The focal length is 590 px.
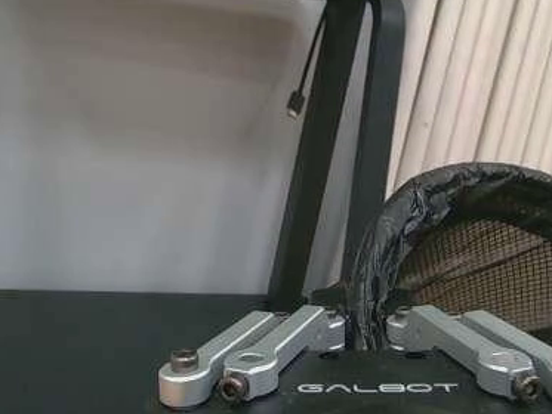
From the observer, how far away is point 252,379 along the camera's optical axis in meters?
0.14

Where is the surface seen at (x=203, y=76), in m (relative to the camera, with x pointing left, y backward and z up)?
(0.105, -0.861, 0.194)

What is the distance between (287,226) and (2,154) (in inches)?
15.78

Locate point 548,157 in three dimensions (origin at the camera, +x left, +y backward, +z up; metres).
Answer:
(-0.446, -0.912, 0.081)

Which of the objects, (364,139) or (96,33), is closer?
(364,139)

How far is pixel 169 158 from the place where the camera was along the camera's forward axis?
88.5 centimetres

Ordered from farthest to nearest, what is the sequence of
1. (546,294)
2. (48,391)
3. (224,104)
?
(224,104), (48,391), (546,294)

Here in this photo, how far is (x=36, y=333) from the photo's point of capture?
74.1cm

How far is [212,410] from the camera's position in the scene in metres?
0.14

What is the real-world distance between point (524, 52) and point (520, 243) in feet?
2.20

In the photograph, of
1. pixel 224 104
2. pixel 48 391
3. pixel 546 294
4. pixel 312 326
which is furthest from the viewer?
pixel 224 104

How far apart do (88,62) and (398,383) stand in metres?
0.76

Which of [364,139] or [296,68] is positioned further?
[296,68]

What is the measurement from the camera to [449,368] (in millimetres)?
161

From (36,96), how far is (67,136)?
0.218 ft

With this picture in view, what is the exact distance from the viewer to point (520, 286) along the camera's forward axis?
11.09 inches

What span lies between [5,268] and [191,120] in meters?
0.33

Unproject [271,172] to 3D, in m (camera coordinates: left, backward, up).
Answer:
(0.005, -0.941, 0.057)

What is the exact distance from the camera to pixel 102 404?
637 mm

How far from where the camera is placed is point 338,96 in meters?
0.80

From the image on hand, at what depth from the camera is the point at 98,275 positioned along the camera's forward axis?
35.63 inches

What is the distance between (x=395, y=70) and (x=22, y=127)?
1.653 feet
